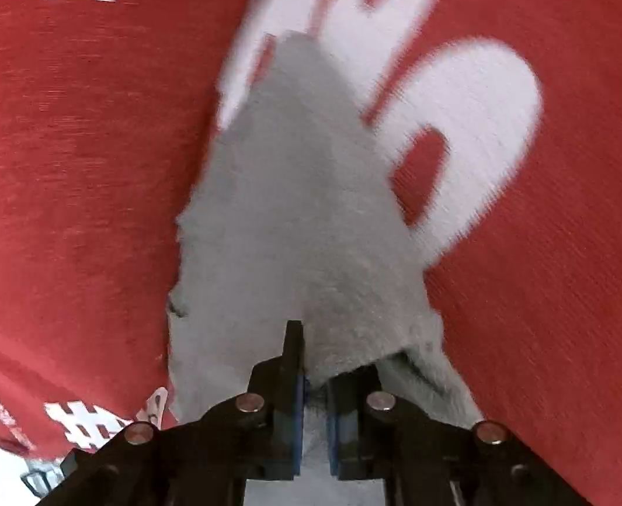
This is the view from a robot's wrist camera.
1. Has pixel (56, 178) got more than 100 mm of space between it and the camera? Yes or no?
Yes
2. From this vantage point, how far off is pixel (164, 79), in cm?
20.5 cm
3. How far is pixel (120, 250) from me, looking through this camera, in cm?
28.6 cm
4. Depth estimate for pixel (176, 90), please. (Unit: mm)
219 mm
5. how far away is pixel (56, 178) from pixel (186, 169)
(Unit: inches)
4.4 in
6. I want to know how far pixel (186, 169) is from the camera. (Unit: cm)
28.3 cm
